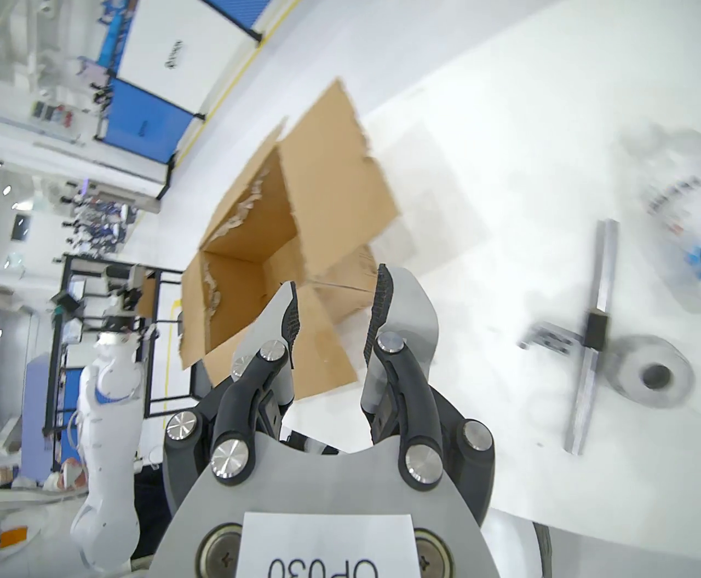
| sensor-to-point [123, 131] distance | 11.3 feet |
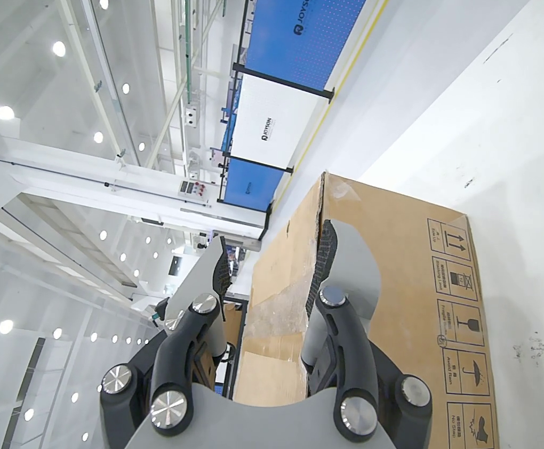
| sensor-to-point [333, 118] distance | 9.1 feet |
